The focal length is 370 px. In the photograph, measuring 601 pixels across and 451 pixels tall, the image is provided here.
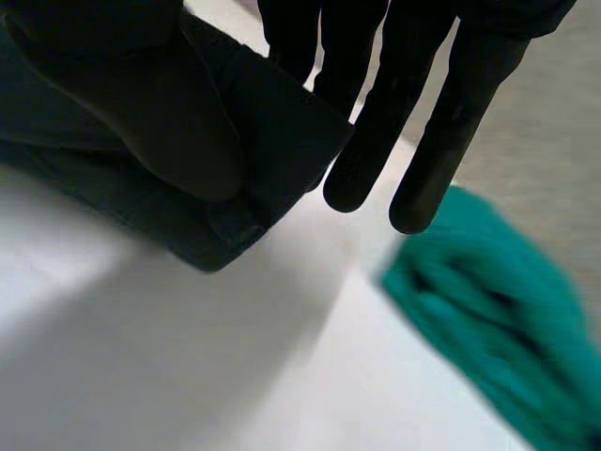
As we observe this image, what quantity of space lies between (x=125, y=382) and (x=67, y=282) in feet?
0.144

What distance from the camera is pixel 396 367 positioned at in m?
0.197

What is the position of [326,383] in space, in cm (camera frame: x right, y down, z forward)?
(1.3, 7.3, 16.6)

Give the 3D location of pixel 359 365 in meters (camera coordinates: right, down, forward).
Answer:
(0.031, 0.071, 0.184)

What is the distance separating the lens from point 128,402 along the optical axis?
12.0 centimetres

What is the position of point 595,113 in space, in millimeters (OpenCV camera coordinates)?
(393, -144, 482)

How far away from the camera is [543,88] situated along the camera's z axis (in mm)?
488

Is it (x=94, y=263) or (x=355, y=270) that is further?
(x=355, y=270)

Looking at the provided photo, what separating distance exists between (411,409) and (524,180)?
0.498 metres

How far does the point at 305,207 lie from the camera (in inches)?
10.07

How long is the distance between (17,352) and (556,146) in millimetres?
629

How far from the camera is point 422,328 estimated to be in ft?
0.757

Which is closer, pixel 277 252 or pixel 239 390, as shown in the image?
pixel 239 390

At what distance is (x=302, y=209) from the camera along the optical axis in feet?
0.829

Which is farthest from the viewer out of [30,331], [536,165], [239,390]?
[536,165]

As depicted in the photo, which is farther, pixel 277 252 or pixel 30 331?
pixel 277 252

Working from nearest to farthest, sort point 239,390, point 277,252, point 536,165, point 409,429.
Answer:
point 239,390, point 409,429, point 277,252, point 536,165

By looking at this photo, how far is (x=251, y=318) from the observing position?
168 millimetres

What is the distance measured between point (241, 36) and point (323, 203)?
288 millimetres

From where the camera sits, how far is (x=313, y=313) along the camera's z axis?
19.2cm

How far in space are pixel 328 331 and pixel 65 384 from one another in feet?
0.379

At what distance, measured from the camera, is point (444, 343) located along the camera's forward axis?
228mm

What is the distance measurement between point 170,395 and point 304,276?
0.097 meters
